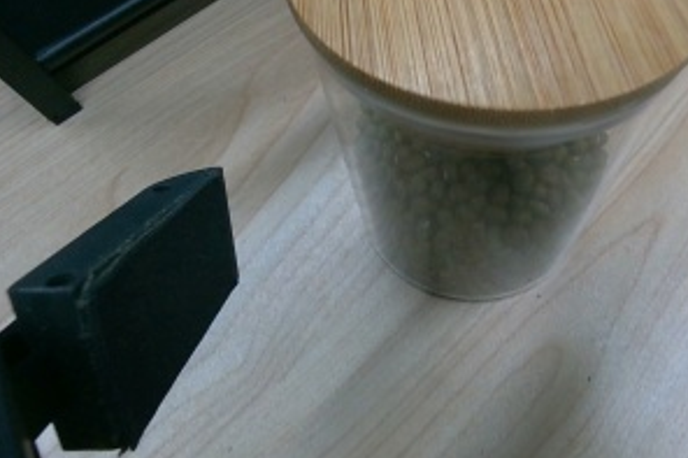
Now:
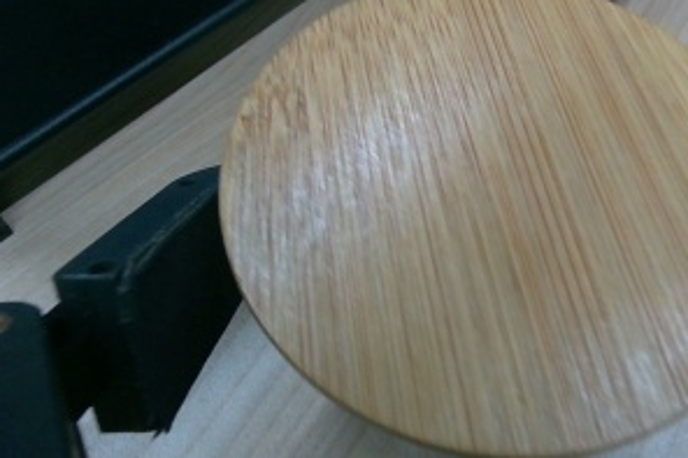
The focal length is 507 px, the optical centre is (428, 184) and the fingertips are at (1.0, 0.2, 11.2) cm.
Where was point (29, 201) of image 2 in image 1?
[96, 83]
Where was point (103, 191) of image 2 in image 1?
[158, 79]
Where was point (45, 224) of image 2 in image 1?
[109, 102]
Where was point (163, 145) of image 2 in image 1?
[210, 41]
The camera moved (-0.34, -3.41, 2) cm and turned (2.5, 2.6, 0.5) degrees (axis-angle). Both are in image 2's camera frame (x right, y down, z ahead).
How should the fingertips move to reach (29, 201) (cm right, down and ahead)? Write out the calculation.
Same point in image 1: (96, 83)
Lens distortion: small
Without the rotation = (96, 83) rotated by (-2.5, -2.6, -0.5) degrees = (64, 106)
Shift in y = 106 - 201 = -95 px
Pixels from centre = 106 - 184 = -78 px
Depth = (focal length * move down - pixels from centre * move ahead) / shift = (507 * (-3.41) - (-78) * 2) / (-95) = (-1728.87 - (-156)) / (-95) = -1572.87 / (-95) = 16.6 cm
Right of the camera ≈ -13.3 cm
Down from the camera ≈ 0.6 cm
Offset = (right, down, depth) - fingertips = (-13.3, 0.6, 16.6) - (1.0, 0.2, 11.2) = (-14.3, 0.4, 5.4) cm
If I closed now, would that point be between the fingertips? no
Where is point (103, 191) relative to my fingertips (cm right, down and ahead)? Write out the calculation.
Same point in image 1: (158, 79)
Lens distortion: small
Without the rotation = (158, 79) rotated by (-2.5, -2.6, -0.5) degrees = (129, 102)
Shift in y = 102 - 191 = -89 px
Pixels from centre = 102 - 184 = -82 px
Depth = (focal length * move down - pixels from centre * move ahead) / shift = (507 * (-3.41) - (-82) * 2) / (-89) = (-1728.87 - (-164)) / (-89) = -1564.87 / (-89) = 17.6 cm
Right of the camera = (x - centre x) * depth / focal length = (103 - 428) * 17.6 / 507 = -11.3 cm
Down from the camera = (y - centre y) * depth / focal length = (191 - 184) * 17.6 / 507 = 0.2 cm
Offset = (right, down, depth) - fingertips = (-11.3, 0.2, 17.6) - (1.0, 0.2, 11.2) = (-12.3, 0.0, 6.4) cm
If I closed now, would that point be between the fingertips? no
